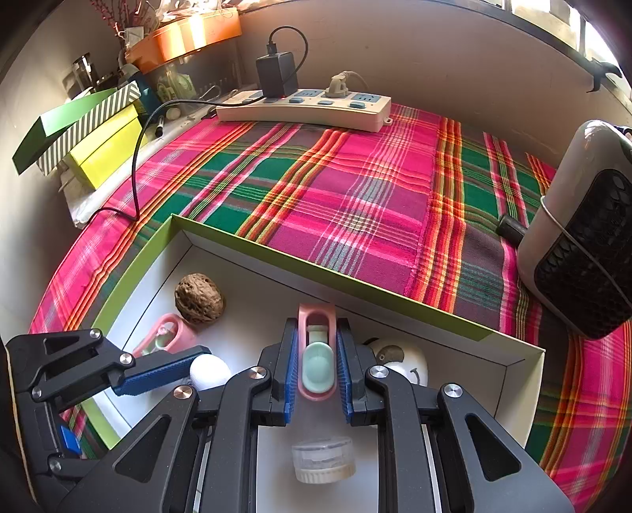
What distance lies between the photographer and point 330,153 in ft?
0.73

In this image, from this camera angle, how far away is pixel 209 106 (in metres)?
0.38

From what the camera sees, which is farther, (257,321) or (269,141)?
(269,141)

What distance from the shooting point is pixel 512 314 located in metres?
0.12

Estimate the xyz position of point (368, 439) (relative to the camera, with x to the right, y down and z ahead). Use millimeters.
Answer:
(27, 86, 95)

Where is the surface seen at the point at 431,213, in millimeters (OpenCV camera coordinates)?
(90, -39, 169)

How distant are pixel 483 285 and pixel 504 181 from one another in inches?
5.81

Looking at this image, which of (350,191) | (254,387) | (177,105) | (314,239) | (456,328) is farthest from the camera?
(177,105)

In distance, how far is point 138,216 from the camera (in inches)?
7.82

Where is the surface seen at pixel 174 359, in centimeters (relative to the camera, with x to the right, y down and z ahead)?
(-7.1, 4.8, 10.3)

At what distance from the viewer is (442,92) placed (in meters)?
0.28

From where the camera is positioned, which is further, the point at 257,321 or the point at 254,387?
the point at 257,321

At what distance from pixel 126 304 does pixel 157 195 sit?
14.8 cm

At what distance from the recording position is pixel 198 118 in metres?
0.35

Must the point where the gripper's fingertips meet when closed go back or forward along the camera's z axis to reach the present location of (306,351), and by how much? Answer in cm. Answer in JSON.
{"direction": "back", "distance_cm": 2.7}

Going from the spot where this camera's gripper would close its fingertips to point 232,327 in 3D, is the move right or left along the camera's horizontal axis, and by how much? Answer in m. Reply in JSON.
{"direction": "left", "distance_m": 0.049}

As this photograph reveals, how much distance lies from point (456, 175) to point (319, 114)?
0.17 m

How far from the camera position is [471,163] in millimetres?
206

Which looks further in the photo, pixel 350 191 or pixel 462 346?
pixel 350 191

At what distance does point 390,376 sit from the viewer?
76mm

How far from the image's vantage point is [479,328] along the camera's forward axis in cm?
8.6

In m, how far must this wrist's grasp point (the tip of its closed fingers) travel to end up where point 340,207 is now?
0.10

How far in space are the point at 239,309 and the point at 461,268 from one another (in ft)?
0.47

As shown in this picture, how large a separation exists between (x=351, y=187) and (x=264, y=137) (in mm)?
146

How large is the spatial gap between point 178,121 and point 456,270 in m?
0.52

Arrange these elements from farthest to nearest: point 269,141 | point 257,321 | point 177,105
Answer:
point 177,105 → point 269,141 → point 257,321

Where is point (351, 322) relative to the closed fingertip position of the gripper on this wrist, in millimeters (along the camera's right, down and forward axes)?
(19, -5, 0)
